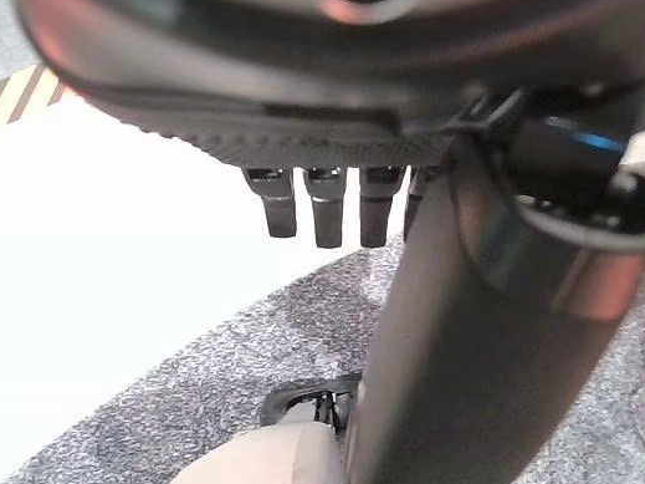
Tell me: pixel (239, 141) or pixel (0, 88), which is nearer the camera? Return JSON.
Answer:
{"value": "pixel (239, 141)"}
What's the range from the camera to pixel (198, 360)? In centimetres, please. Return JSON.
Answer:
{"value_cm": 46.9}
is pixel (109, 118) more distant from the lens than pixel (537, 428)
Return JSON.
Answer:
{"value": true}
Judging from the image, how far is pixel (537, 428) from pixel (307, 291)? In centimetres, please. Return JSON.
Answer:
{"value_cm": 44.4}
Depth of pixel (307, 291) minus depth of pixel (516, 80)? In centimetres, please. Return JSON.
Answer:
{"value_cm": 44.1}
